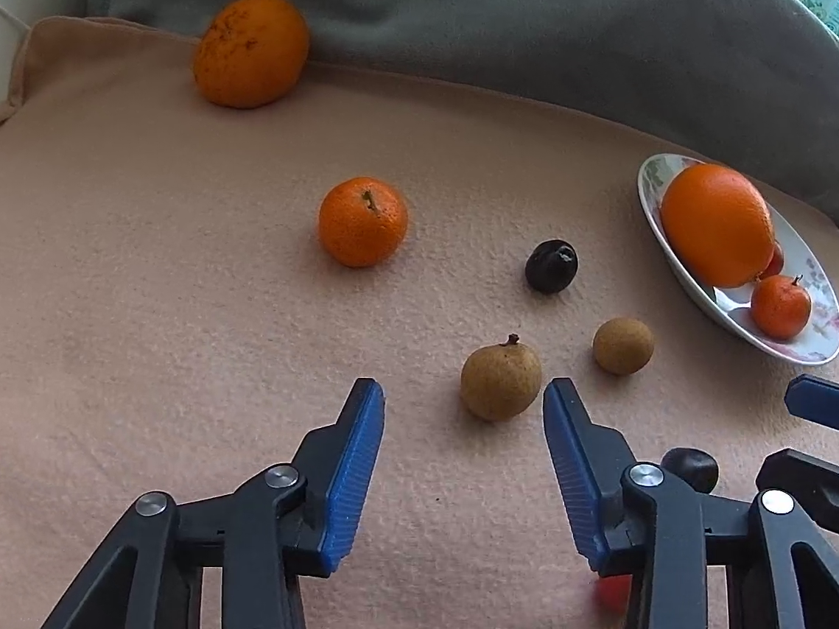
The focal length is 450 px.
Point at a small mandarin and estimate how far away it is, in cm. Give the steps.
Location: (363, 220)
Edge pixels: (317, 222), (408, 222)
Size in pixels = 408 - 317 = 91 px
Physical size ≈ 3.7 cm
Distance = focal length × physical size / size in pixels = 450 × 3.7 / 91 = 18.3 cm
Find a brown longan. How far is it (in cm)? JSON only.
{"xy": [499, 378], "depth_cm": 14.4}
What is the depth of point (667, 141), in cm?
34.7
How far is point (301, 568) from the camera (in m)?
0.062
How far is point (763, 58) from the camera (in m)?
0.277
